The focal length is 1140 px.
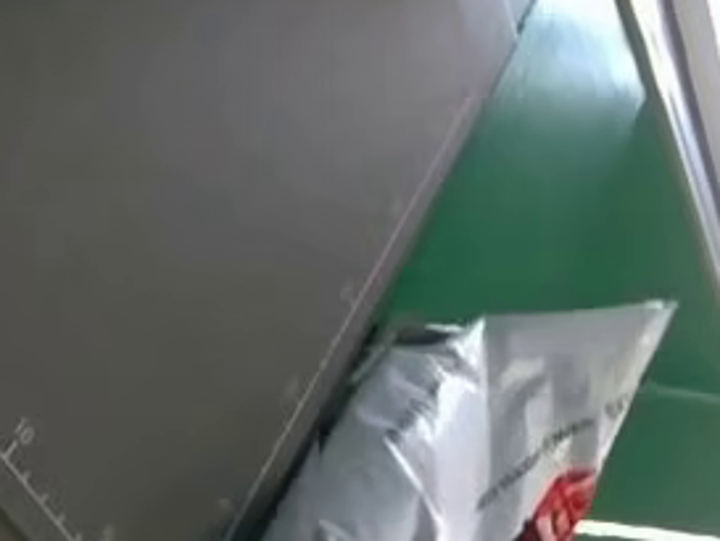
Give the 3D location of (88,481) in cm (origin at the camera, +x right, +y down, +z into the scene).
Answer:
(-7.5, 5.7, 31.7)

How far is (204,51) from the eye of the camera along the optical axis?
0.358 m

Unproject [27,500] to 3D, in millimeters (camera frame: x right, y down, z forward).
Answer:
(-86, 59, 298)

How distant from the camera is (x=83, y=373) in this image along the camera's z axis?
31.4 cm

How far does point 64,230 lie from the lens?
1.004 feet

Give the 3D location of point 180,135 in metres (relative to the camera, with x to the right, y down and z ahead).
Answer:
(-0.056, -0.042, 0.348)

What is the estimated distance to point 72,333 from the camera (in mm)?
310

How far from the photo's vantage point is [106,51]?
31.8 centimetres

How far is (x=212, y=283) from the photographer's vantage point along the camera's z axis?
1.188 feet

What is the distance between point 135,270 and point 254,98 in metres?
0.082

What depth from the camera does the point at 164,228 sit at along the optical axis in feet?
1.124

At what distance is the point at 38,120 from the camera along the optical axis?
29.7cm

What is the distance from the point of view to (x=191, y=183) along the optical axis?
1.155 ft
